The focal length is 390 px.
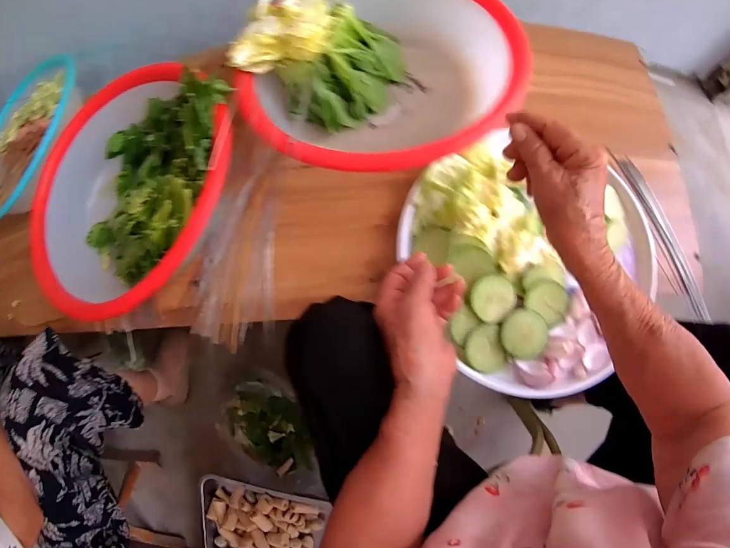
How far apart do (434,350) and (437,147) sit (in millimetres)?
217

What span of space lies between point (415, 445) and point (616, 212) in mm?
413

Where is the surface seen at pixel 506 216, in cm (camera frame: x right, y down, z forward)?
(18.0, -7.7, 47.2)

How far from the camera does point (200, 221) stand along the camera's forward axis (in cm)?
41.7

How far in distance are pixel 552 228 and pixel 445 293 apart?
0.140 metres

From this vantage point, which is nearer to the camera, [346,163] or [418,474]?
[418,474]

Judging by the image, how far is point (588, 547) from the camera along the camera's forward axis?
0.182 m

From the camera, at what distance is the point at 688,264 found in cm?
44.6

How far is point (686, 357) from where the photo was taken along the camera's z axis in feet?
0.718

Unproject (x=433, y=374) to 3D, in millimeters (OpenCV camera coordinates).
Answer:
(58, 85, 318)

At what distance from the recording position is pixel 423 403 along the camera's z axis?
1.026 feet

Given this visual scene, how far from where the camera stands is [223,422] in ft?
2.522

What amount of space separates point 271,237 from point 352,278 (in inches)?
4.99

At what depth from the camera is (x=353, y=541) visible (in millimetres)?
283

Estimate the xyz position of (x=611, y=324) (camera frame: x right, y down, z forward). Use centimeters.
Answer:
(19.6, 3.8, 26.3)

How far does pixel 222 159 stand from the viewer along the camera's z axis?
428mm

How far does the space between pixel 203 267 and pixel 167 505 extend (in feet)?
2.352

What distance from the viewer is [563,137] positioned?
0.245 m

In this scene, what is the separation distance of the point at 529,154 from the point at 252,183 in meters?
0.397

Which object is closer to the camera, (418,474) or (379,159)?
(418,474)
